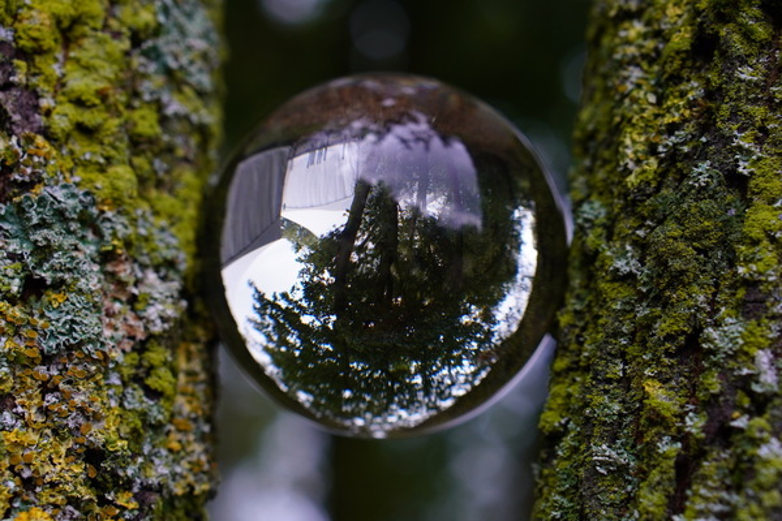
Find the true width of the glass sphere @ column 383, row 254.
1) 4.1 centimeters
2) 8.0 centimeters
2
